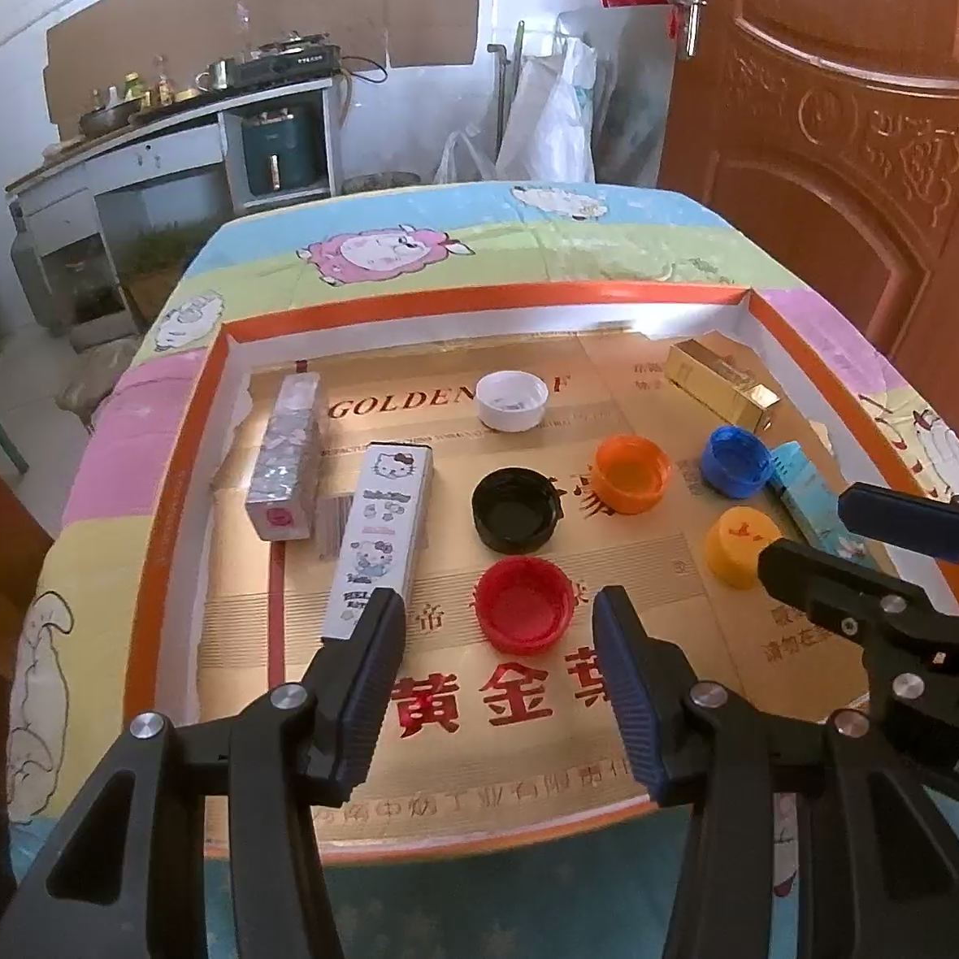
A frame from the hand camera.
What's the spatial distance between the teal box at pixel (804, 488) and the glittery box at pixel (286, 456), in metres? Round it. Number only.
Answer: 0.20
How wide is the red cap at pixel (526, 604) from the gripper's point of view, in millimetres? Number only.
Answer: 31
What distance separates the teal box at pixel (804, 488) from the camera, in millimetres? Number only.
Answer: 181
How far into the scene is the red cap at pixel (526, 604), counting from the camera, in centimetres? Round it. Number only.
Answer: 16
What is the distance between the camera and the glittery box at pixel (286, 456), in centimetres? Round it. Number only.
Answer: 17
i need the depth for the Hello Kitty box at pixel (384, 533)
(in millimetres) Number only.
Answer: 159
